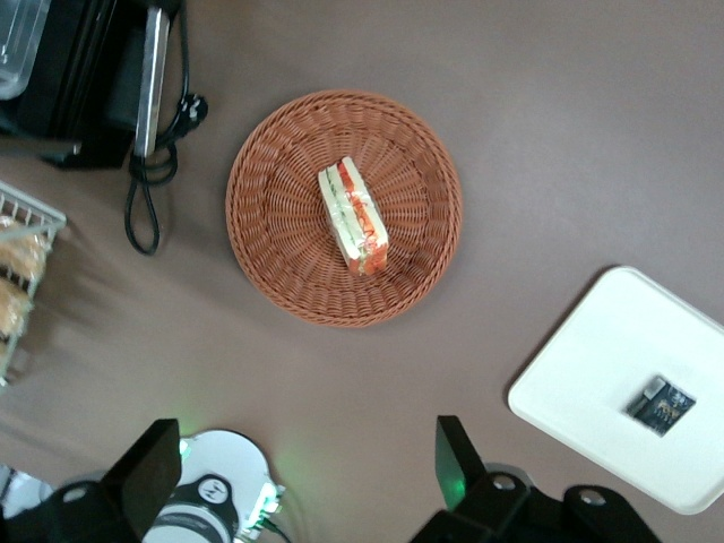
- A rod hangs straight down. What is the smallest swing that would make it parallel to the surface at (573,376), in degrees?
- 90°.
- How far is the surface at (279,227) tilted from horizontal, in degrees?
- 2°.
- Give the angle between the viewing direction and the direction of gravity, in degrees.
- 15°.
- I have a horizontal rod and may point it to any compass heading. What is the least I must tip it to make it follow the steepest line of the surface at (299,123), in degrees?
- 59°.
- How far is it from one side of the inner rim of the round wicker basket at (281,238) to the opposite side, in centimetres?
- 27.4 cm.
